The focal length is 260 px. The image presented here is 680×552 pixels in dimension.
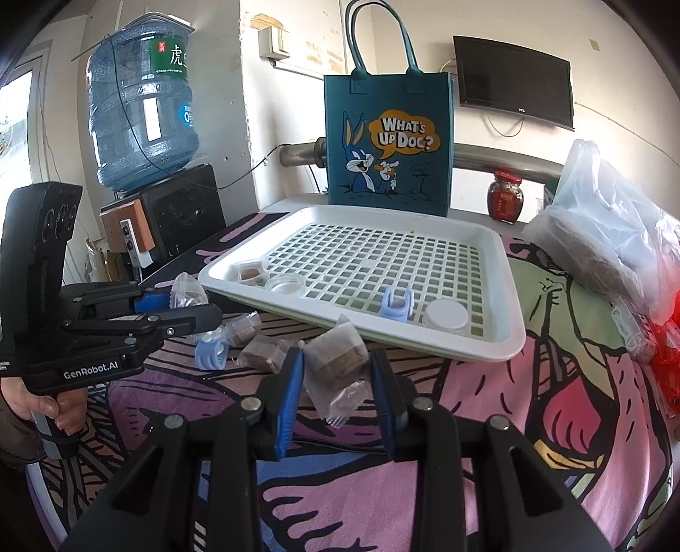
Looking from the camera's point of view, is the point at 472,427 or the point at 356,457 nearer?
the point at 472,427

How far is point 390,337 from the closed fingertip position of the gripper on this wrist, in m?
0.053

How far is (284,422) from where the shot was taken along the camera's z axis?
7.4 cm

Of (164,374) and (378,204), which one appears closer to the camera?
(164,374)

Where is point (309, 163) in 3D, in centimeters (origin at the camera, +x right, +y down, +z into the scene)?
(-7.1, -31.4, 61.3)

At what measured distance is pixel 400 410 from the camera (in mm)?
73

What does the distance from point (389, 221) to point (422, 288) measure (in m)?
0.160

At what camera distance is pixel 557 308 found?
0.215m

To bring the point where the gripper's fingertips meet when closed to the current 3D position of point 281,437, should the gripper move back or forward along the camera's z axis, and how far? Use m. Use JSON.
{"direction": "back", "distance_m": 0.060}

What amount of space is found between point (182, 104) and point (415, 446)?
636 mm

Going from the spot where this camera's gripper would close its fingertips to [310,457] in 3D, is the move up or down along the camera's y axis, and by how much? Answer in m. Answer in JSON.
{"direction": "down", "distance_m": 0.066}

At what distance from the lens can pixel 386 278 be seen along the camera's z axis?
0.891ft

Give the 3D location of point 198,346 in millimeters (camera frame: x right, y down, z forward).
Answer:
(-112, 48, 186)

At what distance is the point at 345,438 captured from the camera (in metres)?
0.143

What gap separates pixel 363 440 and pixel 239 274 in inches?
7.94

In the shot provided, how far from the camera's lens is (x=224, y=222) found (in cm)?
59.6

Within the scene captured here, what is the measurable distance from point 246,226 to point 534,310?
477 mm

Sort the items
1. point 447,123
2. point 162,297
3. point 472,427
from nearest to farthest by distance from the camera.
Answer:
point 472,427 → point 162,297 → point 447,123

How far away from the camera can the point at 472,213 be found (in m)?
0.490

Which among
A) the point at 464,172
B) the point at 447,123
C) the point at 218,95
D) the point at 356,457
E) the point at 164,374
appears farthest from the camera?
the point at 464,172

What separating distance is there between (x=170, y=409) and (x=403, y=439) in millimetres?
181

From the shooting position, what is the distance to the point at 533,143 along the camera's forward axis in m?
1.026

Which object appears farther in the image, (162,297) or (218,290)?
(218,290)

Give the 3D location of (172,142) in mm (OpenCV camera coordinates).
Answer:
(-332, -290, 390)

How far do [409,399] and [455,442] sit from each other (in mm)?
25

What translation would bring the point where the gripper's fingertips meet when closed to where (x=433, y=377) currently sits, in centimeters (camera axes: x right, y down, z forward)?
(7.0, 3.1, 4.7)

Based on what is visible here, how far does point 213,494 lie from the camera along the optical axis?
4.0cm
